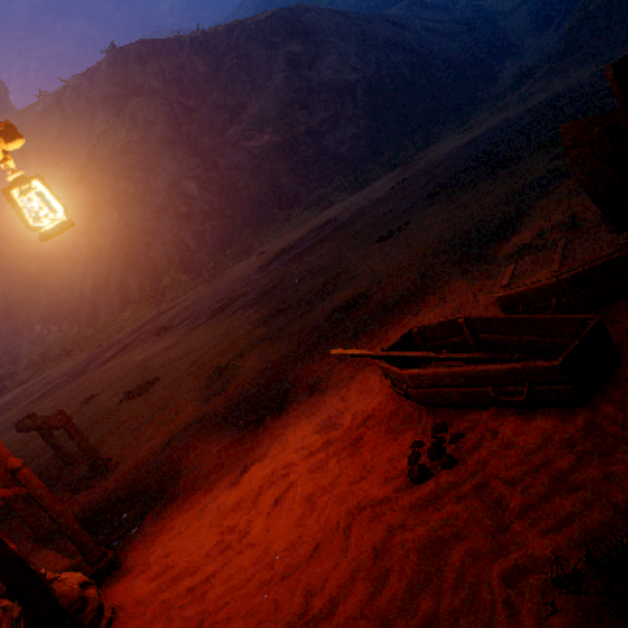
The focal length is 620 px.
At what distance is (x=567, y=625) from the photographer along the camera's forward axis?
2244mm

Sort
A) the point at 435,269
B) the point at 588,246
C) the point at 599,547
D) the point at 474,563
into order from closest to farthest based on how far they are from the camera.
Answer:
the point at 599,547 → the point at 474,563 → the point at 588,246 → the point at 435,269

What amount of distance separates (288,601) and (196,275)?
24.6m

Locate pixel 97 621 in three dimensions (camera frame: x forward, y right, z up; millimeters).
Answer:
(4319, -1383, -2023)

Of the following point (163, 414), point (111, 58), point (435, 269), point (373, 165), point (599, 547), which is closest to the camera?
point (599, 547)

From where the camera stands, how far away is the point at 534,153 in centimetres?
1136

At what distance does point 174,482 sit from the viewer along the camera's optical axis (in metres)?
6.36

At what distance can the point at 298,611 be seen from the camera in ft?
11.0

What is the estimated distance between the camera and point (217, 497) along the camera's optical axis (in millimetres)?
5351

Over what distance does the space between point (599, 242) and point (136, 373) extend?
11052 mm

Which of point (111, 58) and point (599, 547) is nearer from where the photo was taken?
point (599, 547)

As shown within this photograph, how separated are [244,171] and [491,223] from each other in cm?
2428

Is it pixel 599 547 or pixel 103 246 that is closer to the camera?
pixel 599 547

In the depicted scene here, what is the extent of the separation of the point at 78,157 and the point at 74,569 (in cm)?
3661

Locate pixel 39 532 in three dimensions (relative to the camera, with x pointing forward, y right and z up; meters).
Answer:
(6.53, -2.62, -2.14)

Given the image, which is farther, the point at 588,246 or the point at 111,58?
the point at 111,58

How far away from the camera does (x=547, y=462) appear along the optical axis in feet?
10.4

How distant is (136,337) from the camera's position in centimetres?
1984

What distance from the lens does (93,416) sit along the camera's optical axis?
12.1 m

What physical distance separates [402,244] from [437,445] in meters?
7.00

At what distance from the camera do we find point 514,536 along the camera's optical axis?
284cm

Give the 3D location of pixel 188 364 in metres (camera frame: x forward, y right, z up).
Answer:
(11.49, -2.14, -0.89)

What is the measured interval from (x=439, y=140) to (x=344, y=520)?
22.8m
